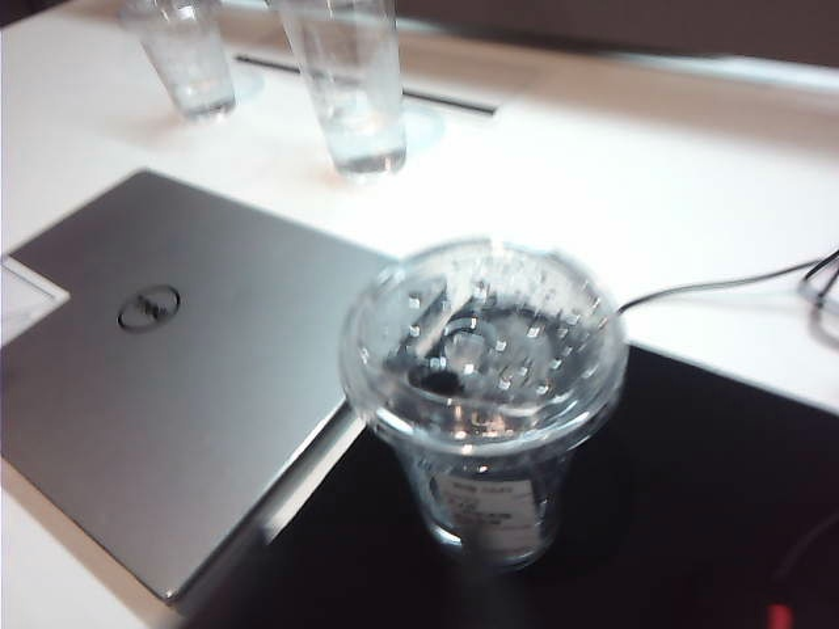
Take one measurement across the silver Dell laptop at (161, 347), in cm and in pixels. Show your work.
True size: about 23.1 cm
Edge pixels: (46, 493), (266, 215)
Size in the image = sqrt((266 - 46)^2 + (493 - 215)^2) = 355 px
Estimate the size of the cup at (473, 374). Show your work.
True size: about 10.5 cm
Edge pixels: (416, 500), (531, 251)
Size in the image = sqrt((531 - 416)^2 + (500 - 251)^2) = 274 px
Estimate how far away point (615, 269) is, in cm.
39.0
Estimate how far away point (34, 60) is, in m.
0.835
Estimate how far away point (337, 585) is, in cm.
26.4
